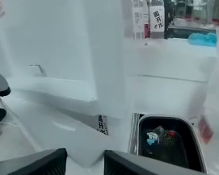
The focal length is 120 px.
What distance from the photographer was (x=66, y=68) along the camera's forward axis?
0.150 meters

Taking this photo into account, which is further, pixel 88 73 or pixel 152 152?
pixel 152 152

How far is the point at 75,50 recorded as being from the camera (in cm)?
13.2

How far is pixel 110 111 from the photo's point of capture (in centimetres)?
12.2

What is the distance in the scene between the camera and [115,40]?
0.087m

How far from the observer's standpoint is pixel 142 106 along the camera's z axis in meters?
0.536

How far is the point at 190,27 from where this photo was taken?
602 mm

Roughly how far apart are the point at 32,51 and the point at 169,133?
1.501ft

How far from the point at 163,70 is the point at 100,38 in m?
0.414

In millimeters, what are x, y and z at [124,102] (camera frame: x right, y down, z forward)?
(14, 14, 114)

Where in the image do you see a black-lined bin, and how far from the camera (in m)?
[166, 136], 0.389 m

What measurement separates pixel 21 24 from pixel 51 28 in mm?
61

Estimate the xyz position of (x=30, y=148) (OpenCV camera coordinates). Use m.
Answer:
(-0.384, 0.308, 0.478)

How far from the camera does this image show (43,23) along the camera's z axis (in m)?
0.126

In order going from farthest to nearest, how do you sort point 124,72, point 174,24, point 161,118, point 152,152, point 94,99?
point 174,24
point 161,118
point 152,152
point 94,99
point 124,72

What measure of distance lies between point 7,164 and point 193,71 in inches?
20.10

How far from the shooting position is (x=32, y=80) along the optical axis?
17.6 centimetres

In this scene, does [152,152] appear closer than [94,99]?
No
